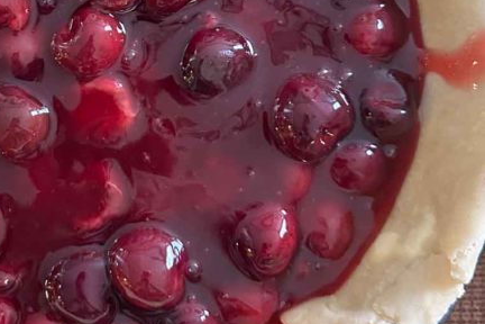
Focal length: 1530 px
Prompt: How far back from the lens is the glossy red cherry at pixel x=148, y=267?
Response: ~43.7 cm

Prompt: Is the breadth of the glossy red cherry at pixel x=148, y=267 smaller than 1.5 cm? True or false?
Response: false

